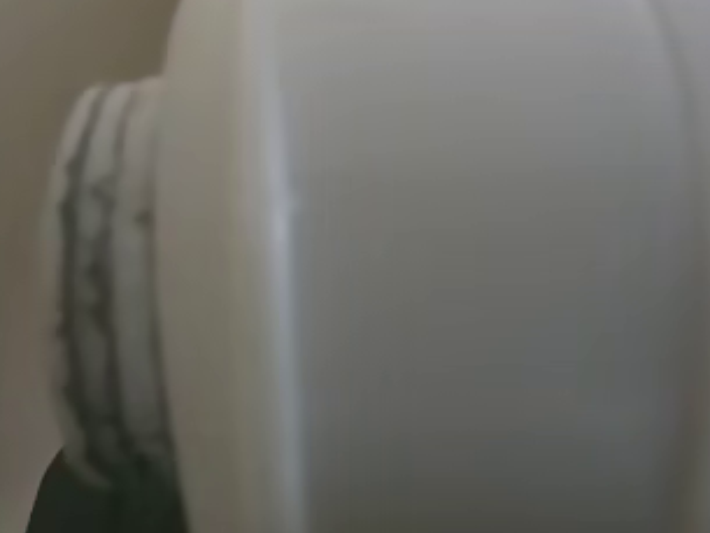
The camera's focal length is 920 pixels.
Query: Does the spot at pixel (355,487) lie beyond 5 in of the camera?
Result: no
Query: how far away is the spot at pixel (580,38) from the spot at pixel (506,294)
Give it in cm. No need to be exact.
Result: 2 cm
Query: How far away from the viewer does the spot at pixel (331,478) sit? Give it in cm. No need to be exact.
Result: 6 cm
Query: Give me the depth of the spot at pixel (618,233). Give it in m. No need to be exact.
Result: 0.06 m
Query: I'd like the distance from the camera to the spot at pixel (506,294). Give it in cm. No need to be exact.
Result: 6 cm
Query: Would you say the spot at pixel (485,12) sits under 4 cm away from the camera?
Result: no
